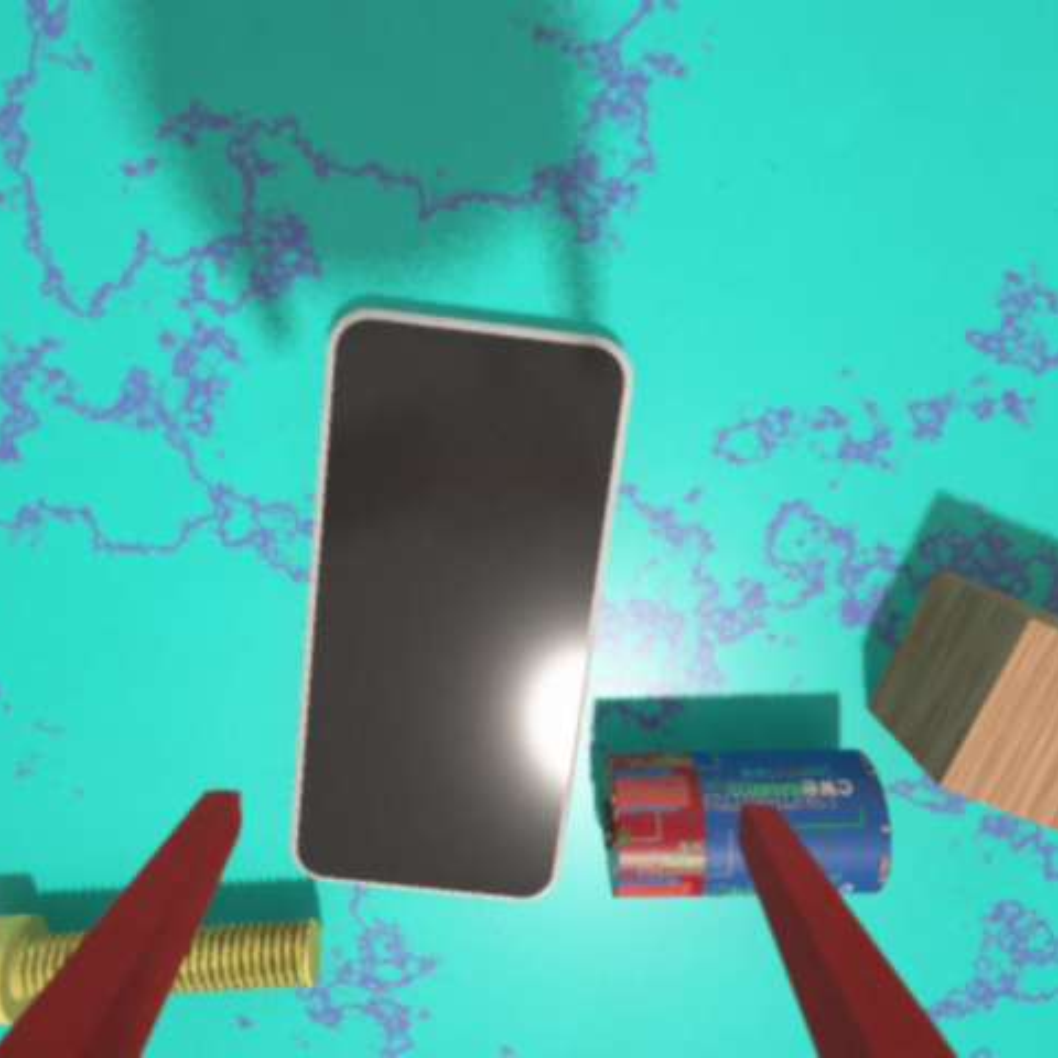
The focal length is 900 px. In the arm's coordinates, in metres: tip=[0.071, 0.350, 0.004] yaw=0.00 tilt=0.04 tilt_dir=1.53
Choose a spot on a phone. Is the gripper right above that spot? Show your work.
Phone: at (452, 600)
Going straight down, the gripper lands at: (497, 584)
Gap right in the picture ≈ -0.011 m
Gap up in the picture ≈ -0.004 m
Picture right, in the arm's axes = (cos(yaw), sin(yaw)) = (cos(0.00), sin(0.00)) = (1.000, 0.000)
Picture up, in the arm's axes = (-sin(yaw), cos(yaw)) = (0.000, 1.000)
Move = gap right × picture right + gap up × picture up = -0.011 × (1.000, 0.000) + (-0.004) × (0.000, 1.000) = (-0.011, -0.004) m
Target = tip + move = (0.071, 0.350) + (-0.011, -0.004) = (0.060, 0.346) m
Length of the move = √((-0.011)² + (-0.004)²) = 0.012 m
Lined up (within 0.02 m)? 0.012 < 0.02, so yes
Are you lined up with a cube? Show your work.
Cube: at (1028, 708)
Going straight down, the gripper lands at: (497, 584)
Gap right in the picture ≈ 0.109 m
Gap up in the picture ≈ -0.014 m
Picture right, in the arm's axes = (cos(yaw), sin(yaw)) = (cos(0.00), sin(0.00)) = (1.000, 0.000)
Picture up, in the arm's axes = (-sin(yaw), cos(yaw)) = (0.000, 1.000)
Move = gap right × picture right + gap up × picture up = 0.109 × (1.000, 0.000) + (-0.014) × (0.000, 1.000) = (0.109, -0.014) m
Target = tip + move = (0.071, 0.350) + (0.109, -0.014) = (0.180, 0.336) m
Length of the move = √(0.109² + (-0.014)²) = 0.110 m
Lined up (within 0.02 m)? 0.110 ≥ 0.02, so no
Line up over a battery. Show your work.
Battery: at (697, 814)
Going straight down, the gripper lands at: (497, 584)
Gap right in the picture ≈ 0.046 m
Gap up in the picture ≈ -0.046 m
Picture right, in the arm's axes = (cos(yaw), sin(yaw)) = (cos(0.00), sin(0.00)) = (1.000, 0.000)
Picture up, in the arm's axes = (-sin(yaw), cos(yaw)) = (0.000, 1.000)
Move = gap right × picture right + gap up × picture up = 0.046 × (1.000, 0.000) + (-0.046) × (0.000, 1.000) = (0.046, -0.046) m
Target = tip + move = (0.071, 0.350) + (0.046, -0.046) = (0.117, 0.304) m
Length of the move = √(0.046² + (-0.046)²) = 0.065 m
Lined up already (within 0.02 m)? 0.065 ≥ 0.02, so no
